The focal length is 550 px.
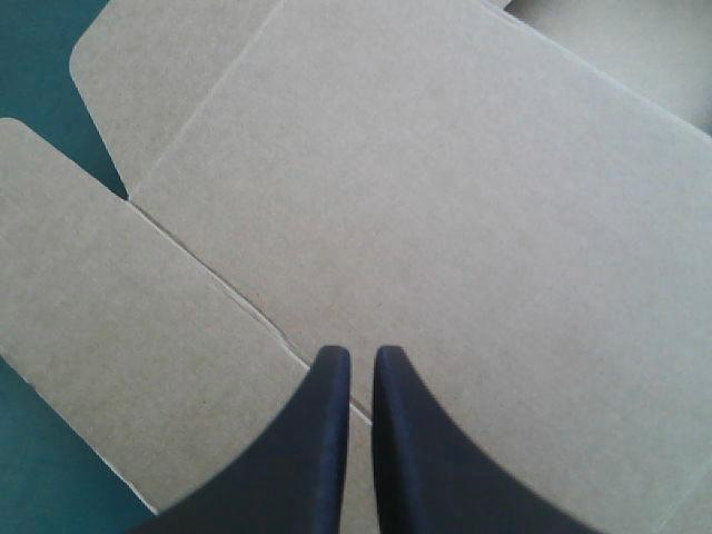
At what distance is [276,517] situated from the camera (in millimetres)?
61

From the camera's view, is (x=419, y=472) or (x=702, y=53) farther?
(x=702, y=53)

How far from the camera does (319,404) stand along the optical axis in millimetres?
91

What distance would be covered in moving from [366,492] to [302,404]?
11.4 centimetres

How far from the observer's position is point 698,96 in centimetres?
32.3

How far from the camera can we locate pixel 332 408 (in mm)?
91

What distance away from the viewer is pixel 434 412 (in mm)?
91

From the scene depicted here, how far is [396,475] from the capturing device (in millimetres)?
76

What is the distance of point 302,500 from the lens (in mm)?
65

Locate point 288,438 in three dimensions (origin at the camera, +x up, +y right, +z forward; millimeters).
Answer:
(-29, -10, 81)

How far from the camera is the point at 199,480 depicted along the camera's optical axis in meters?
0.20

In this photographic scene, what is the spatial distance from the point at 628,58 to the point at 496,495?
0.33 metres

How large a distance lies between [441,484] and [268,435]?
0.089ft

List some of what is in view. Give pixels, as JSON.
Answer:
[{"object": "box", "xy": [445, 199]}]

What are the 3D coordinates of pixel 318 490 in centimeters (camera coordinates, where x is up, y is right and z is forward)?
(-3.1, -0.4, 6.8)

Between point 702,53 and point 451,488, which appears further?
point 702,53
